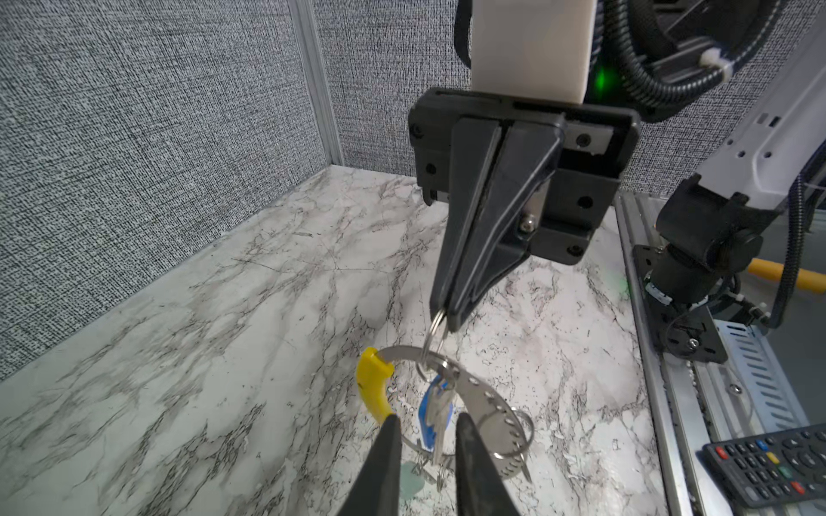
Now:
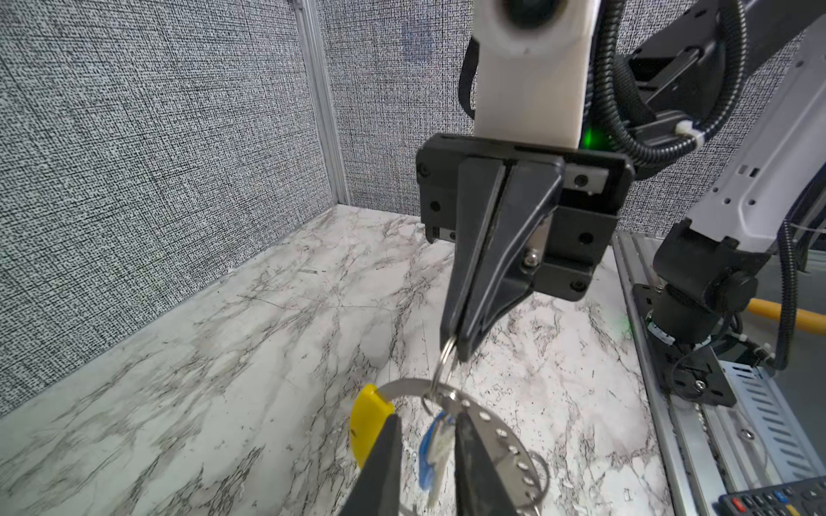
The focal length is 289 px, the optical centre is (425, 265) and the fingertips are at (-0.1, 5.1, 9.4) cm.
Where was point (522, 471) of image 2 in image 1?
[509, 426]
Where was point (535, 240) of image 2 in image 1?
[532, 206]
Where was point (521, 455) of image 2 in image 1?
[507, 413]
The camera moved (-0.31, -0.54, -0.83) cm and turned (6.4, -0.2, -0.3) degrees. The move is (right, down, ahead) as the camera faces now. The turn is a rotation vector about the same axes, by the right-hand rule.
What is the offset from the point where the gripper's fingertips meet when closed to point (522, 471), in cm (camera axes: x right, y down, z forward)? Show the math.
In image 1: (509, 426)
Lens distortion: small
Without the rotation = (509, 426) rotated by (-6.4, 0.2, 0.3) degrees = (515, 472)
Shift in x = 515 - 522 = -7 px, too small to triangulate
Depth: about 11.3 cm
Right of the camera: about 3.8 cm
Down from the camera: about 7.6 cm
From the fingertips = (right, down, depth) - fingertips = (3.8, 7.6, 11.3) - (-0.1, 5.1, 9.4) = (3.9, 2.5, 1.9) cm
If I closed now, would that point be between the fingertips? no
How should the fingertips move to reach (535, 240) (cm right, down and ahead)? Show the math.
In image 1: (532, 206)
Lens distortion: small, but non-square pixels can throw off triangulation
Depth: about 14.0 cm
Right of the camera = (x - centre x) * depth / focal length = (535 - 425) * 14.0 / 289 = 5.3 cm
Down from the camera = (y - centre y) * depth / focal length = (240 - 265) * 14.0 / 289 = -1.2 cm
From the fingertips = (right, down, depth) - fingertips = (5.3, -1.2, 14.0) - (-0.1, 5.1, 9.4) = (5.4, -6.3, 4.6) cm
If I closed now, would that point be between the fingertips? no
